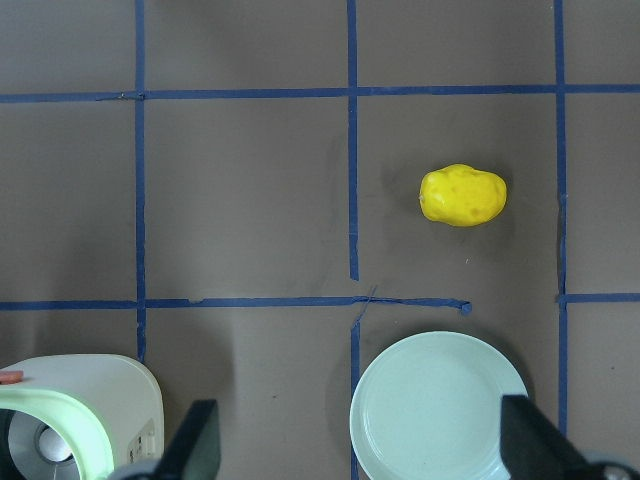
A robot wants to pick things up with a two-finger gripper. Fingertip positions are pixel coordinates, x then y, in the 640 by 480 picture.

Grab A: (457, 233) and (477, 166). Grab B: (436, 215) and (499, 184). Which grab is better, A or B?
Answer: A

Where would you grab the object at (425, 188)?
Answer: [[448, 234], [471, 159]]

